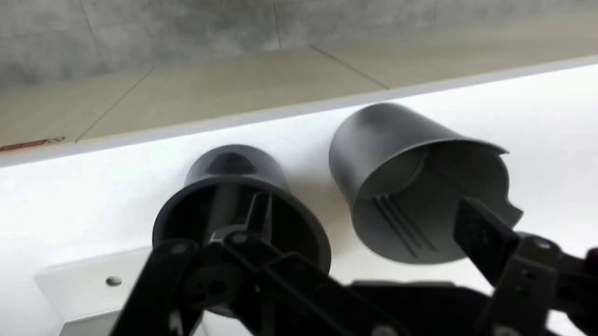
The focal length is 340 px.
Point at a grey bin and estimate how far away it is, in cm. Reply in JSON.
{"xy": [408, 166], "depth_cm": 48.3}
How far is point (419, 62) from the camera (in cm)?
66.9
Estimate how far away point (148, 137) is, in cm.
43.8
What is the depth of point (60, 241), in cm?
46.2
